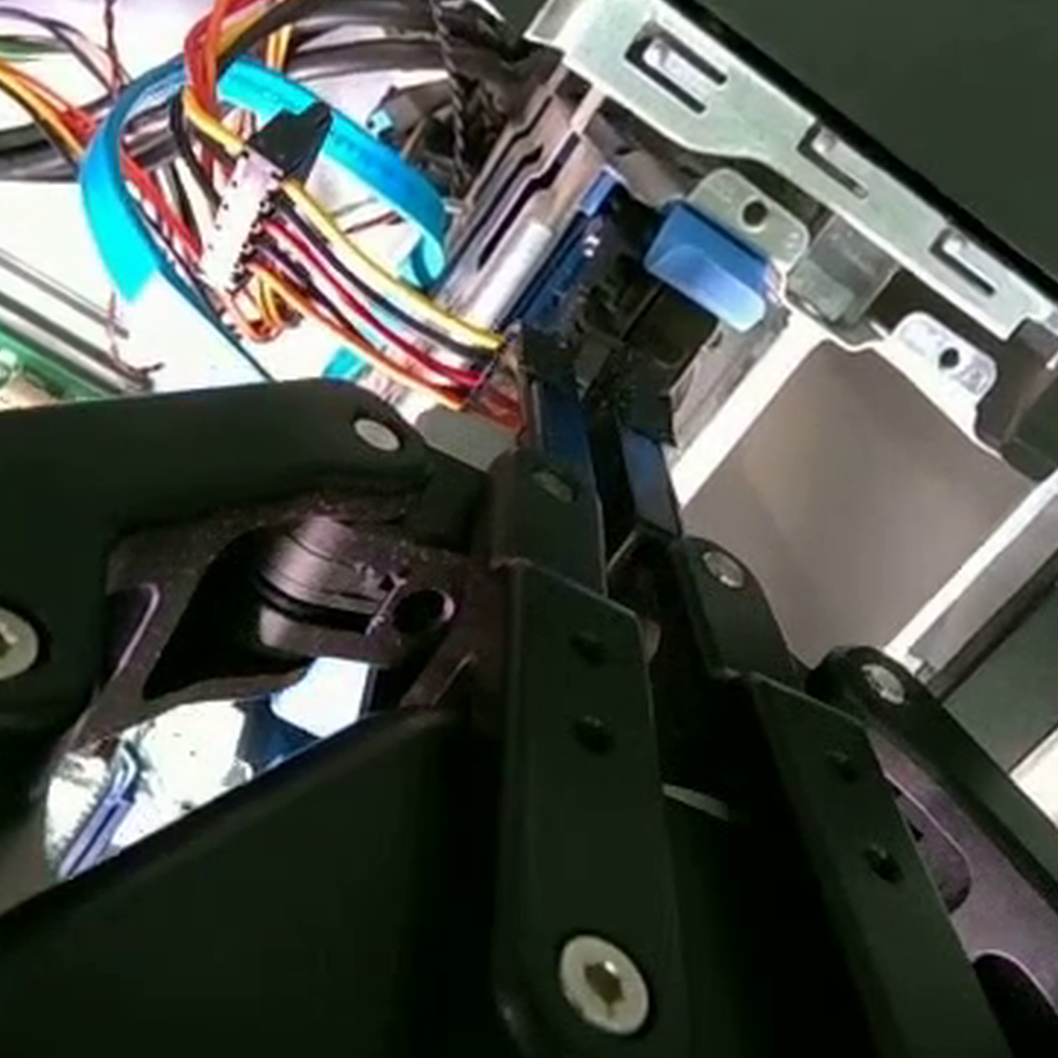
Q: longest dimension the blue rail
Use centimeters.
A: 1.8
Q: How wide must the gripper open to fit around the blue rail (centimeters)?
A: 1.1
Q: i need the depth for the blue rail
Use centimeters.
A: 15.5
